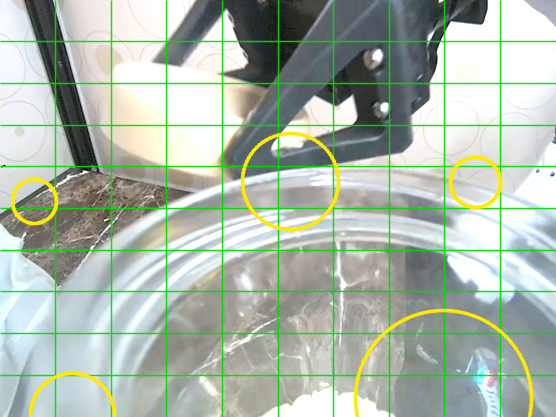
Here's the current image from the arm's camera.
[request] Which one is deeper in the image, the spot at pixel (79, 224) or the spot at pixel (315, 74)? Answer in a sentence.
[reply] For the spot at pixel (315, 74) versus the spot at pixel (79, 224), the deeper object is the spot at pixel (79, 224).
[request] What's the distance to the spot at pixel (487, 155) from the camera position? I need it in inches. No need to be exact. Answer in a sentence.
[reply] The camera sees the spot at pixel (487, 155) at a depth of 24 inches.
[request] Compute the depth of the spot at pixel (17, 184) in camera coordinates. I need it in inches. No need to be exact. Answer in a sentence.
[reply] Looking through the camera, the spot at pixel (17, 184) is about 31 inches away.
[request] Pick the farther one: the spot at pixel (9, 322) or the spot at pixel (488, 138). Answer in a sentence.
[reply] In terms of distance to the camera, between the spot at pixel (9, 322) and the spot at pixel (488, 138) the larger belongs to the spot at pixel (488, 138).
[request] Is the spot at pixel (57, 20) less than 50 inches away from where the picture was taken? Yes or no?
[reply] yes
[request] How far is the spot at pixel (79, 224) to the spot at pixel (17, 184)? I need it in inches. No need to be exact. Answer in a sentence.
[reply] A string stretched from the spot at pixel (79, 224) to the spot at pixel (17, 184) would measure 7 inches.
